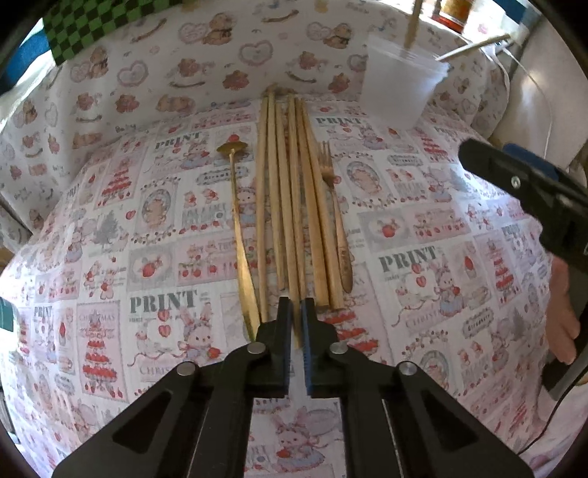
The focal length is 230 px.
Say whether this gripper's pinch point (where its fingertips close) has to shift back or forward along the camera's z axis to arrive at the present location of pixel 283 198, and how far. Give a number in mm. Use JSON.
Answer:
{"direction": "forward", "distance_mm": 31}

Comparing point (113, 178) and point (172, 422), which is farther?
point (113, 178)

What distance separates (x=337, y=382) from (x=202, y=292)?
0.334 ft

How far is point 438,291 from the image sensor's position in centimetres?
13.9

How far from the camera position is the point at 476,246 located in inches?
6.22

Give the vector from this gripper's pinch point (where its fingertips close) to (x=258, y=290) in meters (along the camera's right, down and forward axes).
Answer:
(-0.021, -0.008, 0.004)

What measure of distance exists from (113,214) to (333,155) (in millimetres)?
209

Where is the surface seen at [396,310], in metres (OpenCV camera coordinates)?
(0.068, 0.043, 0.133)

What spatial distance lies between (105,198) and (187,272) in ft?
0.440

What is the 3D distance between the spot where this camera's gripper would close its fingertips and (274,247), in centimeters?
3.9

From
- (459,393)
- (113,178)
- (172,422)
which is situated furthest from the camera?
(113,178)

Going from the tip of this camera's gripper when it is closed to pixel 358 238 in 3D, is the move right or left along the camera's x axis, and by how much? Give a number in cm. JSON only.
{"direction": "right", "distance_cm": 4.7}

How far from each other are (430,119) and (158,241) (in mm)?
373

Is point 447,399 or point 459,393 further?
point 459,393

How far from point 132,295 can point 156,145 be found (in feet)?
0.527

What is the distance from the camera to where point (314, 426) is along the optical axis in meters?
0.100

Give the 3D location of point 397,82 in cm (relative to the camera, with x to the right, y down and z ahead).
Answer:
(10.8, -16.7, 16.8)

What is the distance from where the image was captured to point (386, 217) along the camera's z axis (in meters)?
0.164

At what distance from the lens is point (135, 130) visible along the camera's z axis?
8.14 inches

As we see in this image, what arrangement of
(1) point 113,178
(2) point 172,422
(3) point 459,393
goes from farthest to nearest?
1. (1) point 113,178
2. (3) point 459,393
3. (2) point 172,422

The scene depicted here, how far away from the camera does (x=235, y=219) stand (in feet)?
0.505

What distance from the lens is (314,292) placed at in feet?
0.450

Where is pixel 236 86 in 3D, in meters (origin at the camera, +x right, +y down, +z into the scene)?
(-0.064, -0.183, 0.207)

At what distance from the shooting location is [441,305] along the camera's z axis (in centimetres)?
13.4

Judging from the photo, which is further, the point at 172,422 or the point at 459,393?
the point at 459,393

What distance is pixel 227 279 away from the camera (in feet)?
0.451

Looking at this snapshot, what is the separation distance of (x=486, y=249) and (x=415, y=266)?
97mm
